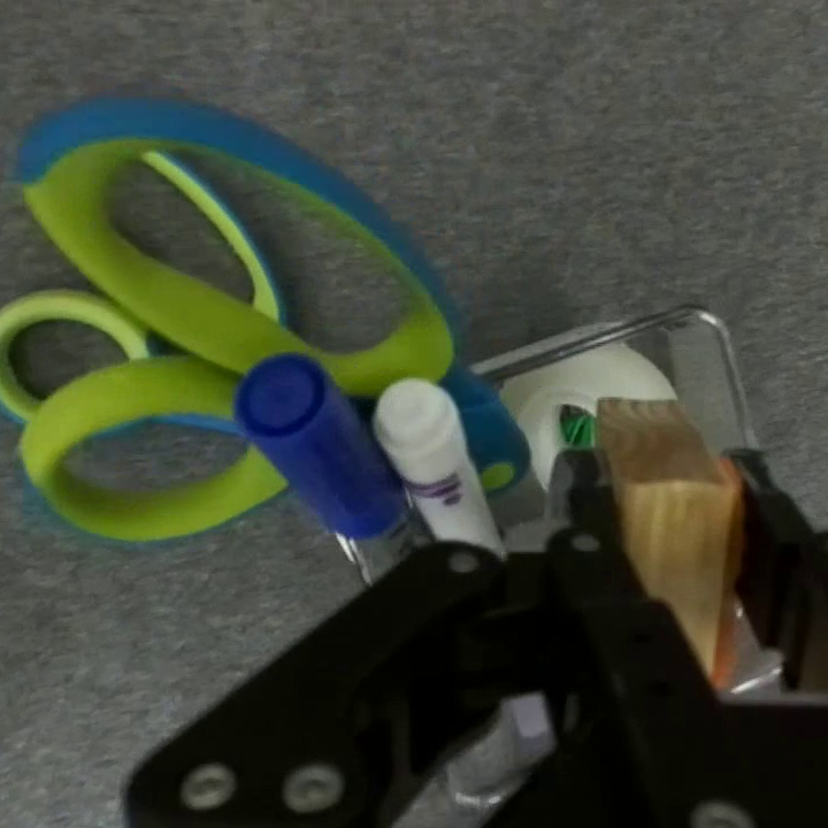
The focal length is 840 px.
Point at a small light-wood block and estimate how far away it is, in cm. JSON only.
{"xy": [675, 487], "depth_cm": 14.5}
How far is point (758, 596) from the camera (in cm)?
15.1
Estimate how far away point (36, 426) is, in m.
0.14
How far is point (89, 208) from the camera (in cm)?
11.9
